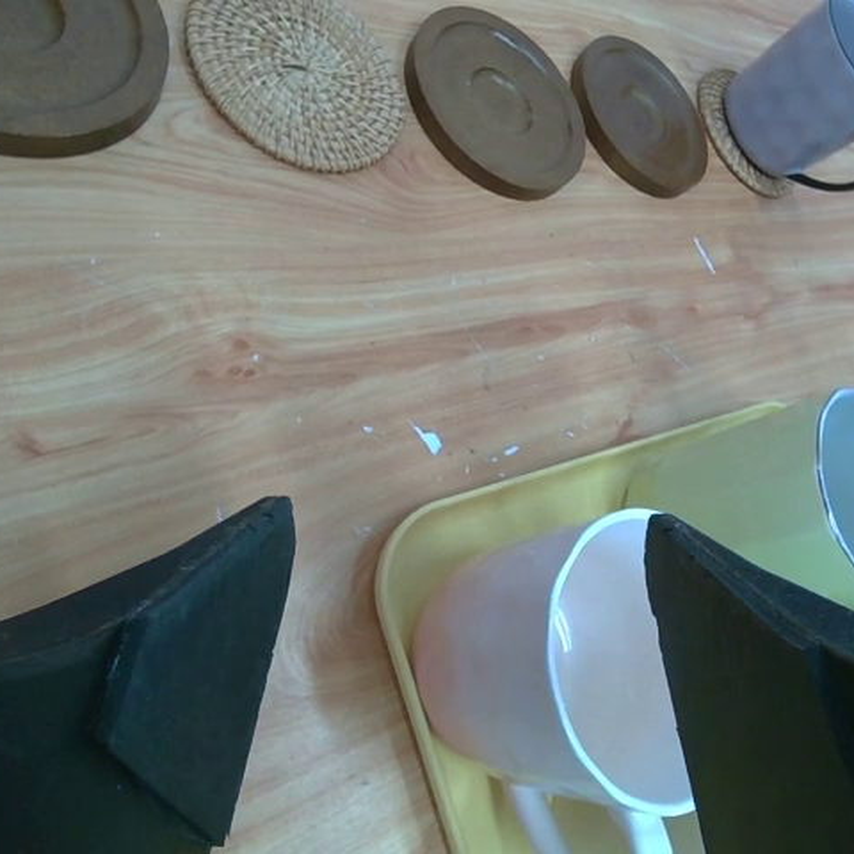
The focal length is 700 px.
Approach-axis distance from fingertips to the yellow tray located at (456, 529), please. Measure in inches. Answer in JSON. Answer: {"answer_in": 2.8}
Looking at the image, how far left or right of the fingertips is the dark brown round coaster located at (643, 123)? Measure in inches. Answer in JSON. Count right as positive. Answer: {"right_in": 4.0}
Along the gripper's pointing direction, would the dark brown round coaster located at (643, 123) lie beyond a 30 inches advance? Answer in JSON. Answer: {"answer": false}
